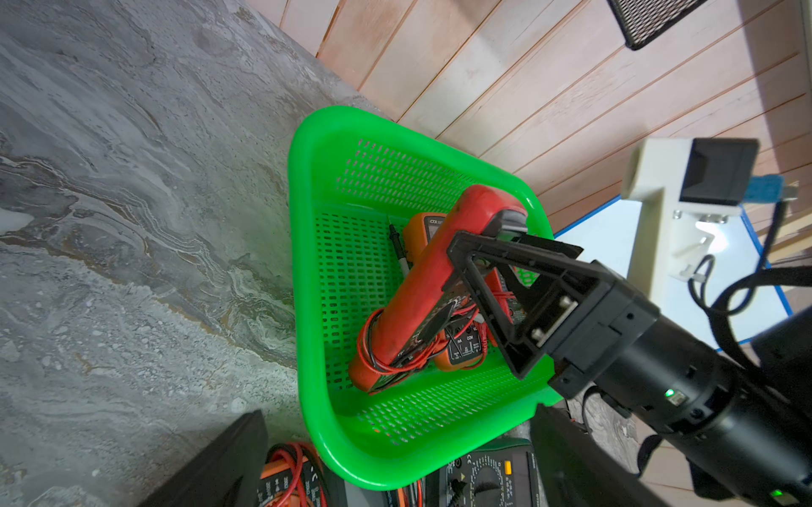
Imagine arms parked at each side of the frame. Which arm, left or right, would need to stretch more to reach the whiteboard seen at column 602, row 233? Left
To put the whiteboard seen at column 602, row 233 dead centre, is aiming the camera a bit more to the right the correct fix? Yes
